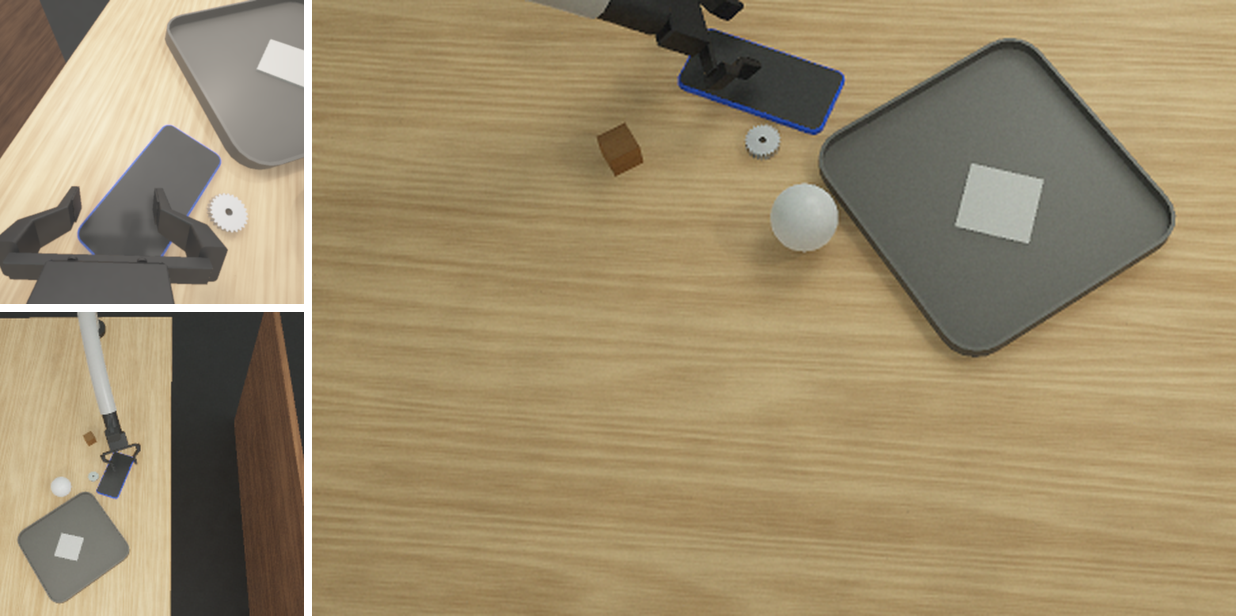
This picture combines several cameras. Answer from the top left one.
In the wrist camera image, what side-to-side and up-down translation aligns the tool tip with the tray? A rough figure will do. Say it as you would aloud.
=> Right: sixteen centimetres, up: eight centimetres
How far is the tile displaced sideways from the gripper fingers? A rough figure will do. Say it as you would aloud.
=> Right: twenty-two centimetres
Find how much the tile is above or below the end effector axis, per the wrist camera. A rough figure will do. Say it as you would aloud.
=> Up: eleven centimetres
